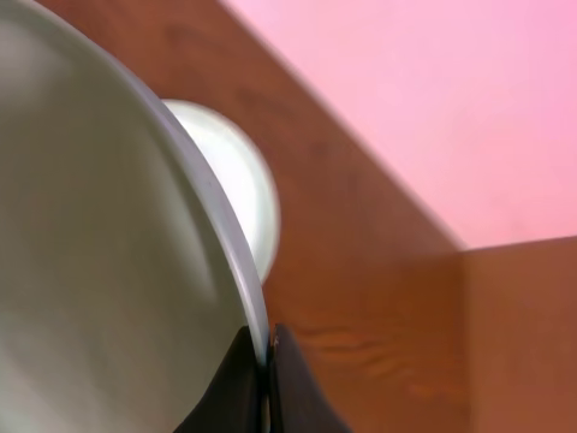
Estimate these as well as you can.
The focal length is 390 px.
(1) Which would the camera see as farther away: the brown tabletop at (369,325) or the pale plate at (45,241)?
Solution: The brown tabletop
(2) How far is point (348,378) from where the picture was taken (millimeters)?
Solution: 517 mm
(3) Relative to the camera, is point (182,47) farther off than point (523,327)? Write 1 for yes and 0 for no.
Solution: 0
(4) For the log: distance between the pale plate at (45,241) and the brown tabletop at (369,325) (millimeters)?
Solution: 536 mm
